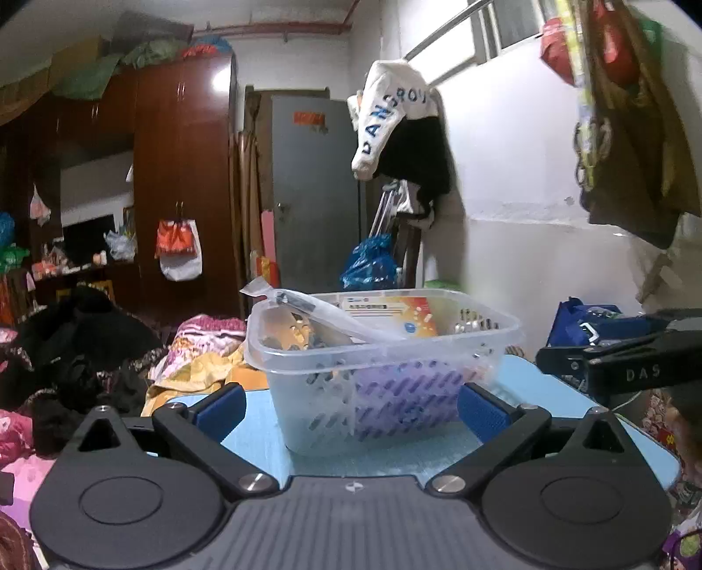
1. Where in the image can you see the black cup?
This photo doesn't show any black cup.
2. Compute the depth of the light blue table at [395, 452] in camera coordinates. No need to be exact.
1 foot
3. What's the z-distance of the wardrobe at [176, 176] from the camera? No need to be exact.
7 feet
